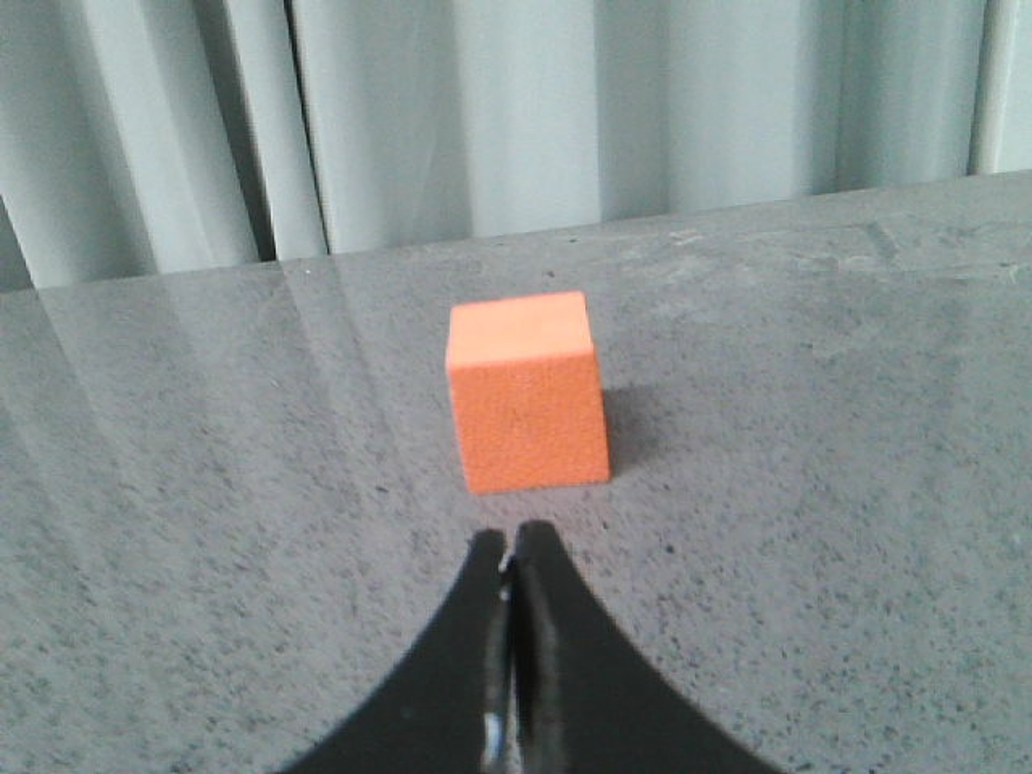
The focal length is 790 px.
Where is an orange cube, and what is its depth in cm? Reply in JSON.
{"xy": [524, 379], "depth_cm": 30.7}
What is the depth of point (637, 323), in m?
0.484
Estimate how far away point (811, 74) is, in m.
0.622
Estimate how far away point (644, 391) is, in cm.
40.6
